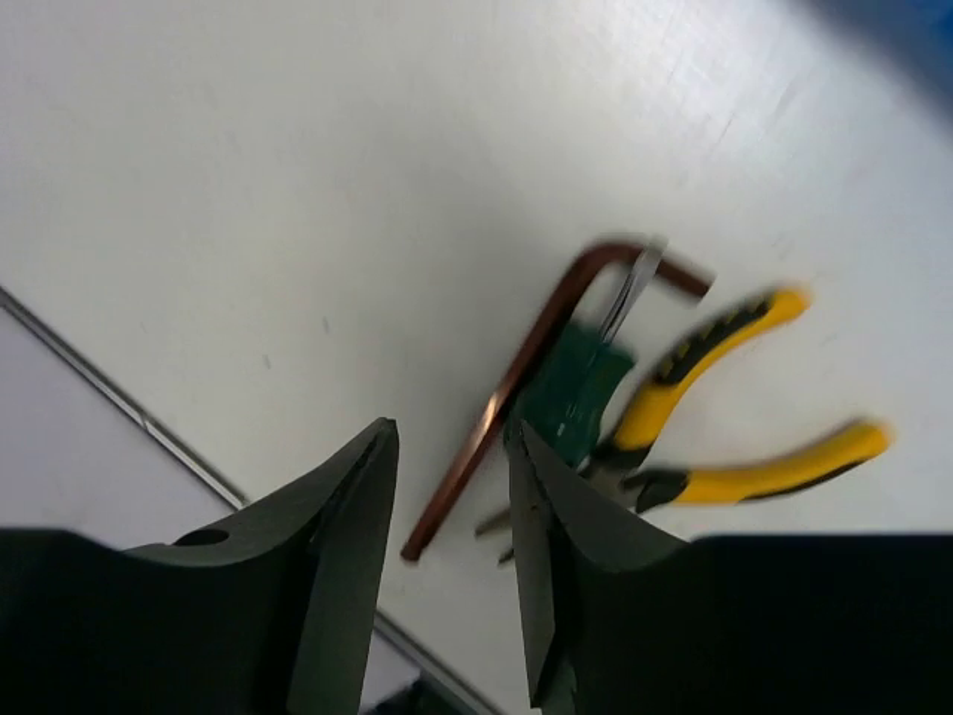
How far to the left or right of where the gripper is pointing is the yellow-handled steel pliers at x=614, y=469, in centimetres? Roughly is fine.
6 cm to the right

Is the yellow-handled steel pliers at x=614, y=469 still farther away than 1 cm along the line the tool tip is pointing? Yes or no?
yes

